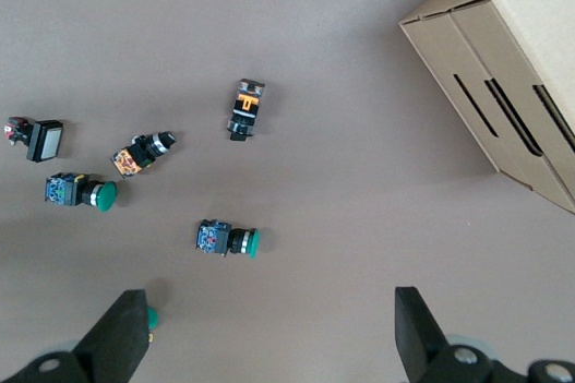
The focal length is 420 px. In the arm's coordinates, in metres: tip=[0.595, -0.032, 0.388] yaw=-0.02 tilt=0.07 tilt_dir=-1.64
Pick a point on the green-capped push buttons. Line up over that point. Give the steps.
Green-capped push buttons: pixel (226, 238)
Going straight down, the gripper lands at: (288, 131)
Error right in the image: about -0.083 m
Error up in the image: about -0.135 m
Image right, in the arm's axes = (cos(yaw), sin(yaw)) = (cos(-0.02), sin(-0.02)) = (1.000, -0.020)
Image up, in the arm's axes = (-sin(yaw), cos(yaw)) = (0.020, 1.000)
Move = error right * image right + error up * image up = -0.083 * (1.000, -0.020) + (-0.135) * (0.020, 1.000) = (-0.086, -0.133) m
New position = tip + move = (0.595, -0.032) + (-0.086, -0.133) = (0.509, -0.165) m
Length of the move = sqrt((-0.086)^2 + (-0.133)^2) = 0.158 m
Lined up already (within 0.02 m)? 0.158 >= 0.02, so no
